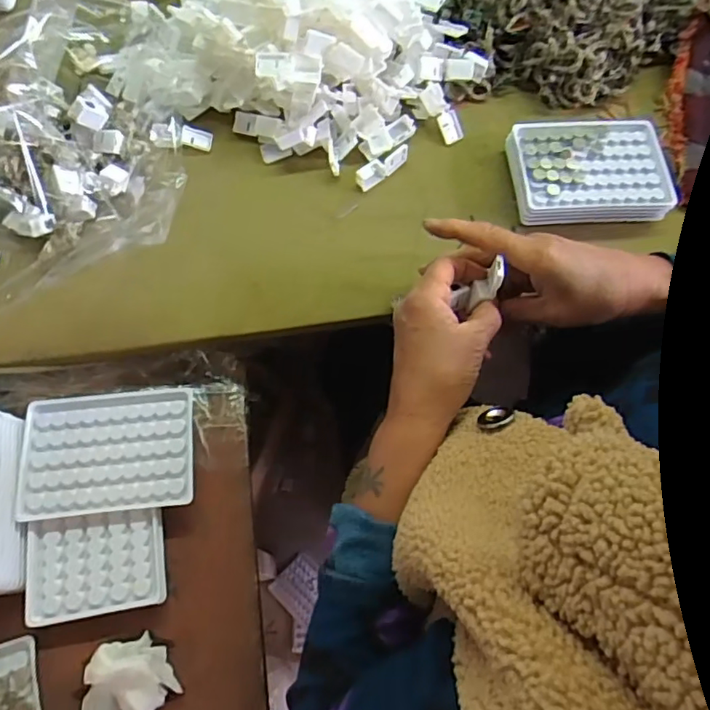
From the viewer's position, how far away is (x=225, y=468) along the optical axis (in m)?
0.464

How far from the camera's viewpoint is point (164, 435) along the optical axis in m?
0.453

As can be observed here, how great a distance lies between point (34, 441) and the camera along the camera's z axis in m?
0.449

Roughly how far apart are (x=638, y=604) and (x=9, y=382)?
1.559 ft

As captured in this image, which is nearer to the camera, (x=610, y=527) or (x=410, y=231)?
(x=610, y=527)

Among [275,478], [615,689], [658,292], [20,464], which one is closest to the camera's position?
[615,689]

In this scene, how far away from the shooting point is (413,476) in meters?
0.366

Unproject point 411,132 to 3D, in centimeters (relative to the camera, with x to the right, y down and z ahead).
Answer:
(5.3, -20.8, 53.6)

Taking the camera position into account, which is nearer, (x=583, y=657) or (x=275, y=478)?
(x=583, y=657)

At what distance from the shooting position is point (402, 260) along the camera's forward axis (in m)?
0.495

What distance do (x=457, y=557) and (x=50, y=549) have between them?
13.09 inches

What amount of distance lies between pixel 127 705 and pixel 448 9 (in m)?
0.658

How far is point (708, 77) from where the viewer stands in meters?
0.560

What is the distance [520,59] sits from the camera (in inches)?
22.46

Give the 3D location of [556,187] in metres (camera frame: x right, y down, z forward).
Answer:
(0.173, -0.144, 0.491)

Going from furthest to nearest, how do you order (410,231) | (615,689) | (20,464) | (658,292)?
(410,231) > (20,464) > (658,292) > (615,689)

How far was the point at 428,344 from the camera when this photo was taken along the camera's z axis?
1.255 feet

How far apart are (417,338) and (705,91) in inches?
16.69

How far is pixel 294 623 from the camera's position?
41.81 inches

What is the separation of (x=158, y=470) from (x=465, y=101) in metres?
0.444

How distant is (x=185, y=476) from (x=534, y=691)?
327 millimetres

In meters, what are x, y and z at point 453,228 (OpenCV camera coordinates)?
(0.070, -0.090, 0.405)

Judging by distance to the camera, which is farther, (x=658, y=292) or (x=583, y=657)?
(x=658, y=292)
